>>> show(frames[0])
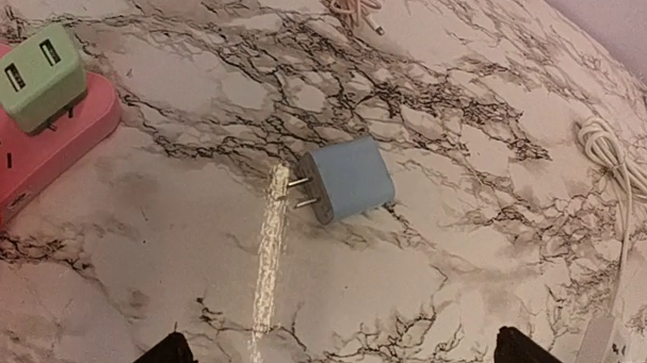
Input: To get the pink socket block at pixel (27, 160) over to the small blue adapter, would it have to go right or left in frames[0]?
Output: right
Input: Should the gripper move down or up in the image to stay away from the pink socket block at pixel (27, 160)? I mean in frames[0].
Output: down
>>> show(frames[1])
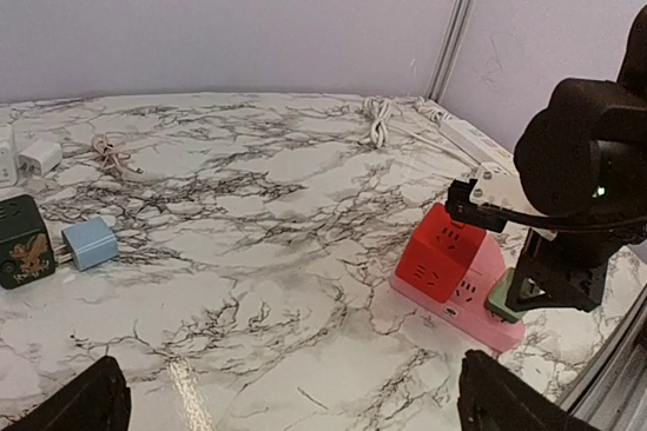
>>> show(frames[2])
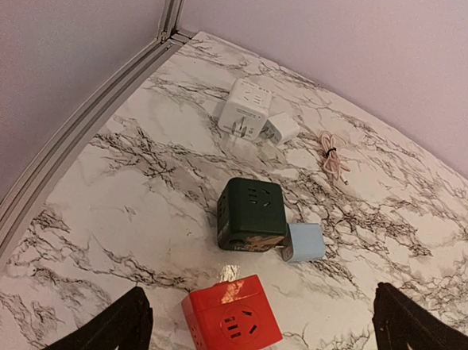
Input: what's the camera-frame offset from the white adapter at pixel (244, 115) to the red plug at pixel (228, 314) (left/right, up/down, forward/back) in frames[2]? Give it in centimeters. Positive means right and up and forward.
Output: (-0.4, -17.3, -16.2)
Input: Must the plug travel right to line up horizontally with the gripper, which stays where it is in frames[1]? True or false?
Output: True.
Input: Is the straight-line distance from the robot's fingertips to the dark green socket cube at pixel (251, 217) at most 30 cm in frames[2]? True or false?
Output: True.
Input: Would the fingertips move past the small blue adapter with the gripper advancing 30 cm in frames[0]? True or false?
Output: True.
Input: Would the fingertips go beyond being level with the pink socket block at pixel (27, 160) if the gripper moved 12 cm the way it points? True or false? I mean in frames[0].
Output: True.
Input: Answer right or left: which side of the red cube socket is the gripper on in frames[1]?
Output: left
